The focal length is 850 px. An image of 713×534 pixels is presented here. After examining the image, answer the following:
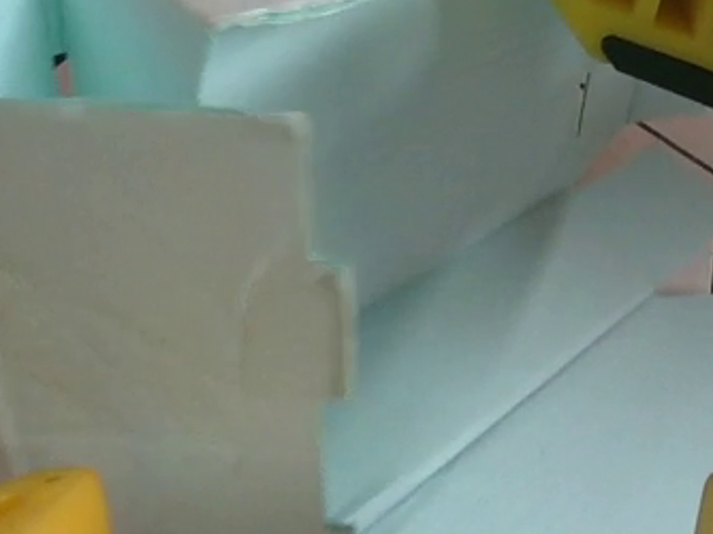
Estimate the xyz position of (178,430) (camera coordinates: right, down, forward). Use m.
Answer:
(-0.019, 0.018, 0.094)

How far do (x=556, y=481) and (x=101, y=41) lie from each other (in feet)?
0.490

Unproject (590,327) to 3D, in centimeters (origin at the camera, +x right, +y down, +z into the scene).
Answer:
(6.6, 1.7, 23.8)

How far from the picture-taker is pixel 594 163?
0.281 metres

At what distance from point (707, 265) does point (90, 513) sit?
0.774ft

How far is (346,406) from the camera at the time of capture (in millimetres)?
194

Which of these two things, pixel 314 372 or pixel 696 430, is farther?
pixel 696 430

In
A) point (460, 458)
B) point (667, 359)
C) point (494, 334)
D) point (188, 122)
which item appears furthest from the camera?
point (667, 359)

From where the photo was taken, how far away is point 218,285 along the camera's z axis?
8.2 cm

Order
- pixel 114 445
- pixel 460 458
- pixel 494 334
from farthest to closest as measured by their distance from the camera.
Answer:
1. pixel 494 334
2. pixel 460 458
3. pixel 114 445

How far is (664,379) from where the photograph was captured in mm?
238

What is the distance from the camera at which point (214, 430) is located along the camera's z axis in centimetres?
9.3

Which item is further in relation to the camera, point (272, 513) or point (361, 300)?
point (361, 300)

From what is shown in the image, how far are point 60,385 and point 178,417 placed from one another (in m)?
0.013

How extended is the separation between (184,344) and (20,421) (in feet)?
0.071

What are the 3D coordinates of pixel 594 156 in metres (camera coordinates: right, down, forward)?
(0.080, -0.037, 0.278)

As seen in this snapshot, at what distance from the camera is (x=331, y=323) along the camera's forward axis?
85 mm

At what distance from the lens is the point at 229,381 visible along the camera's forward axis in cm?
8.9

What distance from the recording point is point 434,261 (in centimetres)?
22.5

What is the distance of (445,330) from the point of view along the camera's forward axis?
0.217 metres

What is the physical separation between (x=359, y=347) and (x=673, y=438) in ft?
0.301

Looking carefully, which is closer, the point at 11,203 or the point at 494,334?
the point at 11,203
